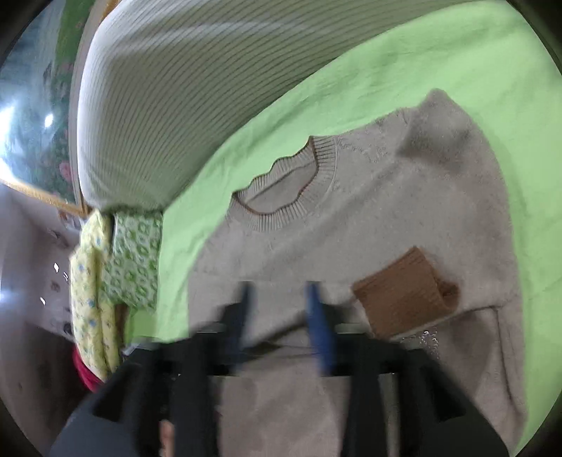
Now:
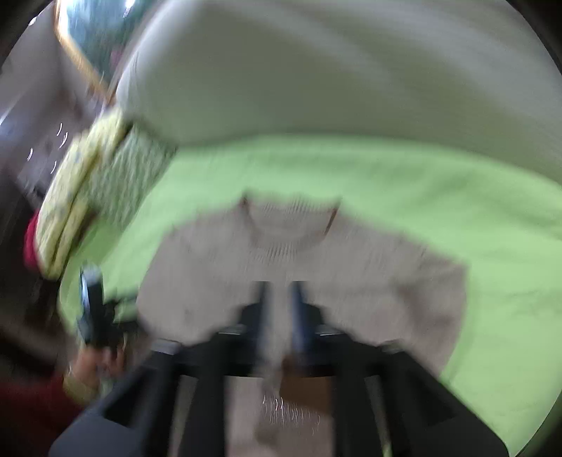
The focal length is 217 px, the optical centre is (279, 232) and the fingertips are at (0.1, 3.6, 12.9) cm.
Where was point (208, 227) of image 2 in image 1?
[221, 244]
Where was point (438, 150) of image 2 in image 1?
[356, 48]
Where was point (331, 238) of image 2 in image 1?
[325, 168]
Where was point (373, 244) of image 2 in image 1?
[361, 144]
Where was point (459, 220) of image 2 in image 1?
[412, 77]
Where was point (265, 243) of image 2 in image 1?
[275, 215]
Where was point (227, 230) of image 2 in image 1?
[237, 233]
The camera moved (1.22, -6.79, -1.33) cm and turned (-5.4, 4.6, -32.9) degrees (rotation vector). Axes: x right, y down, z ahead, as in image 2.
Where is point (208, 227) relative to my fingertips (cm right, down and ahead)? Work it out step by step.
In image 1: (221, 244)
Lens distortion: small
Corrected for the turn = (221, 244) rotated by (5.4, -4.6, 32.9) degrees = (211, 185)
Disparity in y = 185 - 227 = -42 px
Pixels from centre = 185 - 232 = -47 px
Depth = (focal length * move down - pixels from centre * move ahead) / disparity = (217 * (-6.79) - (-47) * (-1.33)) / (-42) = (-1473.43 - 62.51) / (-42) = -1535.94 / (-42) = 36.6 cm
Right of the camera ≈ -12.6 cm
Down from the camera ≈ -0.8 cm
From the fingertips = (right, down, depth) - fingertips = (-12.6, -0.8, 36.6) - (0.1, 3.6, 12.9) = (-12.7, -4.4, 23.7) cm
Between the fingers? no
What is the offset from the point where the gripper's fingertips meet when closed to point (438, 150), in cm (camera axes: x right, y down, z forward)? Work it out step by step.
In image 1: (356, 48)
Lens distortion: too large to triangulate
Depth by eye ≈ 19.2 cm
Right of the camera ≈ 18.8 cm
Down from the camera ≈ -9.7 cm
From the fingertips = (right, down, depth) - fingertips = (18.8, -9.7, 19.2) - (0.1, 3.6, 12.9) = (18.7, -13.3, 6.3) cm
Between the fingers? no
